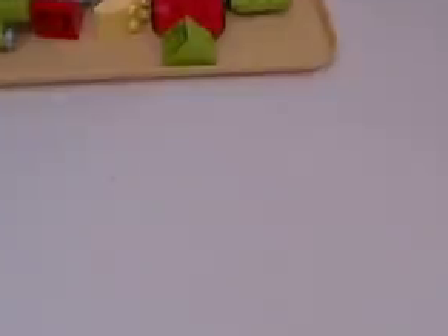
the green block seen at (187, 43)_width: 1.7 in
the green block seen at (187, 43) depth from viewpoint: 19.1 in
